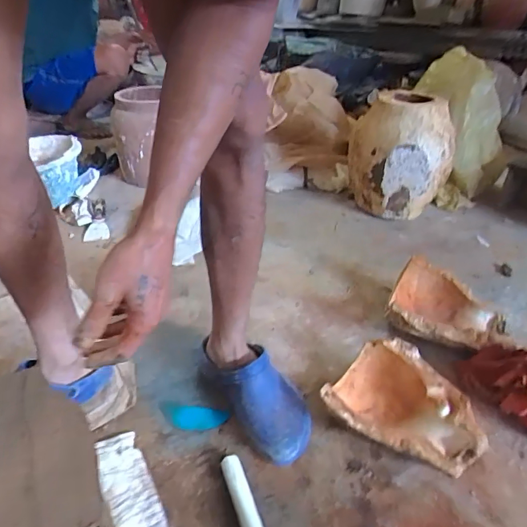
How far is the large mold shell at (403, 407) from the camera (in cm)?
65.6
